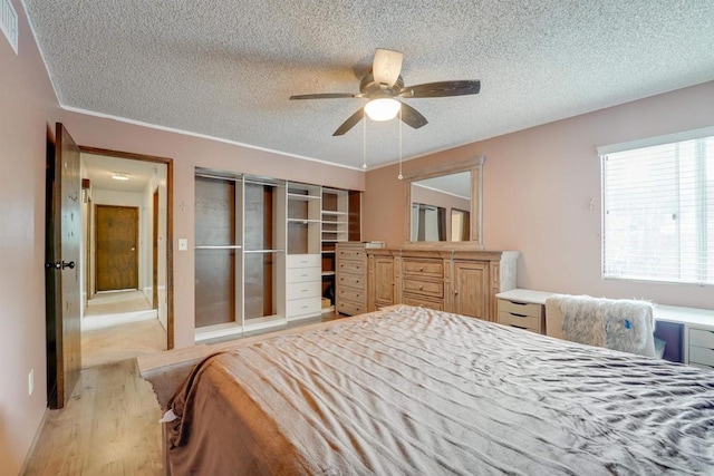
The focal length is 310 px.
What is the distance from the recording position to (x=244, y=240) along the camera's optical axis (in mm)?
4234

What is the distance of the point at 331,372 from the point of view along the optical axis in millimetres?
1158

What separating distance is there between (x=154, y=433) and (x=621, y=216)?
12.9 ft

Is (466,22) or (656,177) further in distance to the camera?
(656,177)

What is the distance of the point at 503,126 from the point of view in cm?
322

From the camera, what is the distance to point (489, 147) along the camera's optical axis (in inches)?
140

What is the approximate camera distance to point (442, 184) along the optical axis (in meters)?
4.02

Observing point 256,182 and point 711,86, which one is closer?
point 711,86

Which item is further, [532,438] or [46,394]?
[46,394]

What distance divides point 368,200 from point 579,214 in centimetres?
295

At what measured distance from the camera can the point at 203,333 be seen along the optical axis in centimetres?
377

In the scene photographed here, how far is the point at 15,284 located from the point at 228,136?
2.50 meters

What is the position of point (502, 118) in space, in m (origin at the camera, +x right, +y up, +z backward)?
(1.42, 1.17, -3.01)

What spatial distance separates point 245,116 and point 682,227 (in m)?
3.79

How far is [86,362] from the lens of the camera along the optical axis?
3.07m

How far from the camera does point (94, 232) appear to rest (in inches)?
261

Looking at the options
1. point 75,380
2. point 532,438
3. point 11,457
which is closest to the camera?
point 532,438

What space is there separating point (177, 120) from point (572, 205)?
3.94 metres

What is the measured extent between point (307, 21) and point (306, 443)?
193 cm

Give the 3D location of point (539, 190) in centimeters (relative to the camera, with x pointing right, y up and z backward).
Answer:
(186, 49, -315)

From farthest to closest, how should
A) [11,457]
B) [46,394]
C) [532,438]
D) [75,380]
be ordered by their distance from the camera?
[75,380], [46,394], [11,457], [532,438]

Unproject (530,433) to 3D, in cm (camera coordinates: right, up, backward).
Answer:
(46, -51, -81)

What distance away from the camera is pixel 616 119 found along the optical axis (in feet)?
8.74
